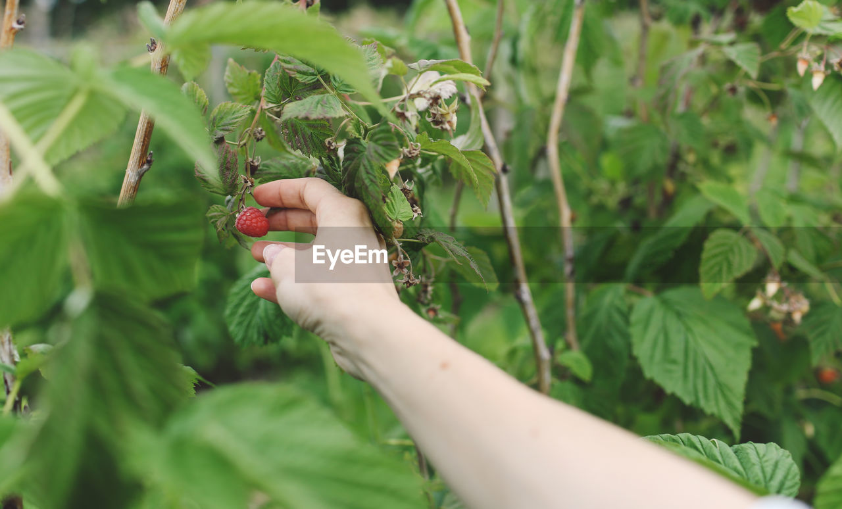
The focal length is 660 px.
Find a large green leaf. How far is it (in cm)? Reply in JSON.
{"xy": [276, 455], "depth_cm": 24.7}
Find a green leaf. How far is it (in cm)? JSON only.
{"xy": [739, 461], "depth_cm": 38.2}
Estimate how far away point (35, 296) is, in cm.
26.8
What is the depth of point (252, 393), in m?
0.263
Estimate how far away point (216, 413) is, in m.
0.258
